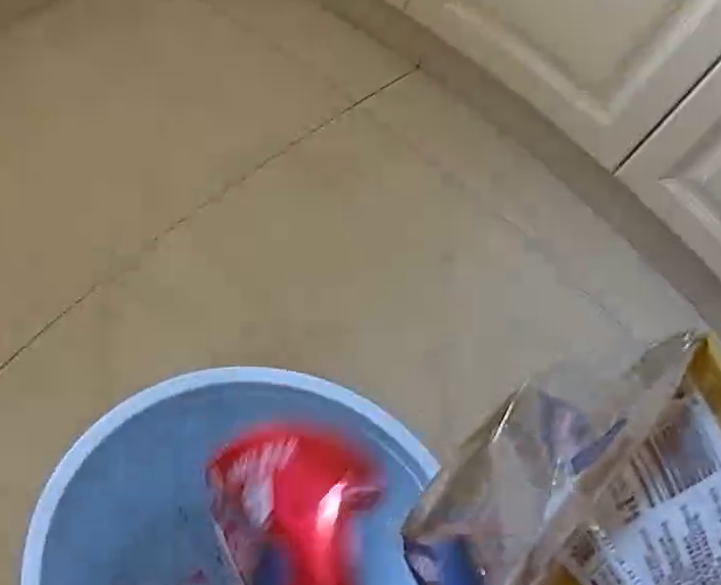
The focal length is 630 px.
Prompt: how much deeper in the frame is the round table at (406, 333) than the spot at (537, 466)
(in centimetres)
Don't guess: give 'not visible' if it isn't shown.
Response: not visible

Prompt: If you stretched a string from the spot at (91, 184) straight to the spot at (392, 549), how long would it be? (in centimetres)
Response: 54cm

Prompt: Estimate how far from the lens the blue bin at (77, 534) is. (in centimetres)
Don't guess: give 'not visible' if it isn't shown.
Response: 30cm

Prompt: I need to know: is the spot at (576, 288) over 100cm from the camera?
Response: no

